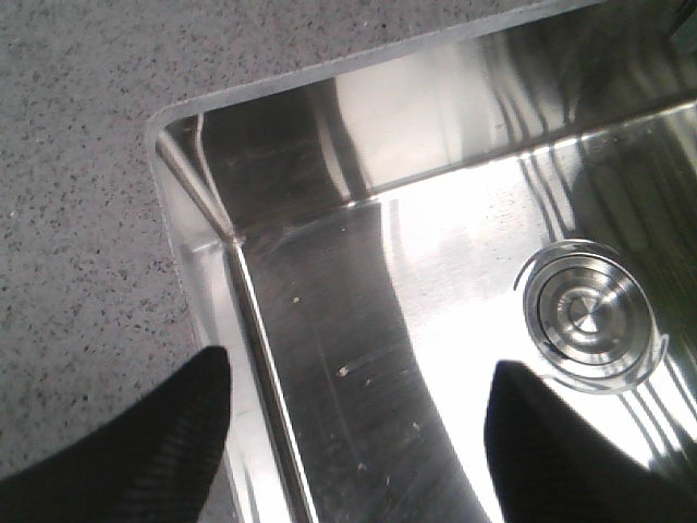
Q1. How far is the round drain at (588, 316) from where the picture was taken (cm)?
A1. About 46.0 cm.

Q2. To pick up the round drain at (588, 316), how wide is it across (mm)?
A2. The round drain at (588, 316): about 108 mm.

